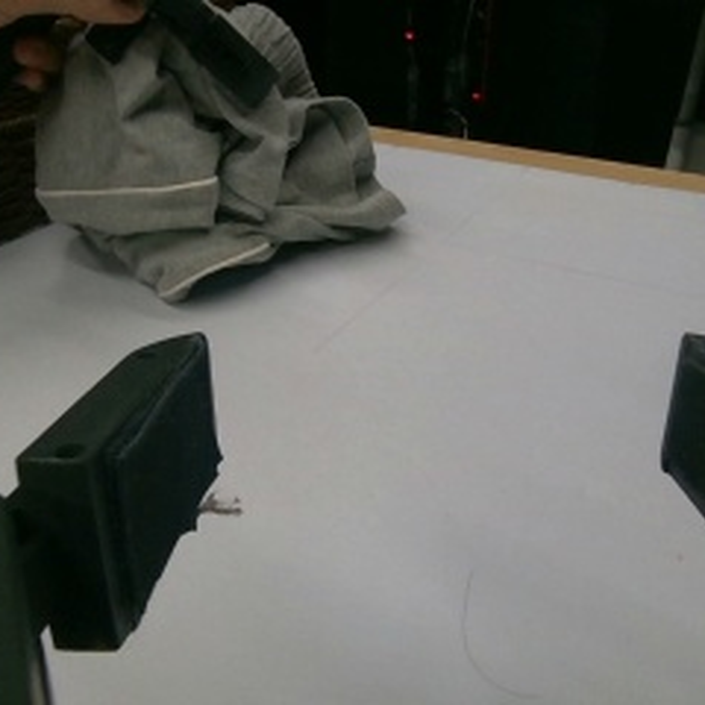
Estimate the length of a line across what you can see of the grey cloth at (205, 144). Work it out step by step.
True span ≈ 17.1 cm
Endpoints: (43, 200), (343, 97)
Span in the image = √((343 - 43)² + (200 - 97)²) = 317 px
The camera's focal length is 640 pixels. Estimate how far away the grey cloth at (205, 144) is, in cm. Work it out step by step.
Distance from the camera = focal length × true span / span in the image = 640 × 17.1 / 317 = 34.5 cm
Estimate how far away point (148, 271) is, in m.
0.342
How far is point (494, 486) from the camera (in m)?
0.228
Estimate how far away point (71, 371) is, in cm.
29.3
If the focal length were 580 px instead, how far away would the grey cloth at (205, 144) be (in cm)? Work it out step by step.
Distance from the camera = focal length × true span / span in the image = 580 × 17.1 / 317 = 31.3 cm
